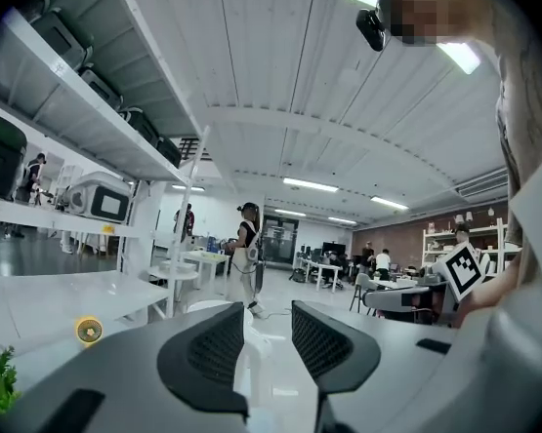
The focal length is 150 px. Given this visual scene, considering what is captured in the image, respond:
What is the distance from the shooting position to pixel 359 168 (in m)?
2.859

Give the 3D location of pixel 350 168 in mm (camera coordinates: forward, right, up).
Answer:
(2950, 1714, 1068)

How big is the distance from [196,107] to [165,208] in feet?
12.592

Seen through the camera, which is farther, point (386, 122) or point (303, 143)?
point (303, 143)

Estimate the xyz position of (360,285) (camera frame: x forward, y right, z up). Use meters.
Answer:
(2.257, 1.627, -1.214)

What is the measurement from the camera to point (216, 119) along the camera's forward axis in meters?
1.951

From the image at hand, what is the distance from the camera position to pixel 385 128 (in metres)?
1.735

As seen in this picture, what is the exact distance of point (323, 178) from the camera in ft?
11.966

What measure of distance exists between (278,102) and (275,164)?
1.662 m

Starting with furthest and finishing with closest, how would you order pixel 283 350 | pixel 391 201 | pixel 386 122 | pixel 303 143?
pixel 391 201
pixel 303 143
pixel 386 122
pixel 283 350

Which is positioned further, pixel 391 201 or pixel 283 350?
pixel 391 201

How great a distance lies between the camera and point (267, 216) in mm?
5041

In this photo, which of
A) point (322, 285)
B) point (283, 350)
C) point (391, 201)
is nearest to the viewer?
point (283, 350)

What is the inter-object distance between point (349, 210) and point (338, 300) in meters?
3.212

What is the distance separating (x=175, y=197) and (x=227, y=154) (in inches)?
101.94

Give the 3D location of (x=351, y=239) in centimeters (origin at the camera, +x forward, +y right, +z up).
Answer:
(506.4, 297.8, -82.1)

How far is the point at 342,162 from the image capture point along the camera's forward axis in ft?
9.339

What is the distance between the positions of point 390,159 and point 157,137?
134.20 inches

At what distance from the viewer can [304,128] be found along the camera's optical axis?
1.955 meters

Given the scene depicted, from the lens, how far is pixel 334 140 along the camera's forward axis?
2.319 metres

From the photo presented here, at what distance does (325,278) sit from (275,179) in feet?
11.894

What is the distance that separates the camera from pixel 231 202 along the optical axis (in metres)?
4.855

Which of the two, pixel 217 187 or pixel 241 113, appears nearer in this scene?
pixel 241 113
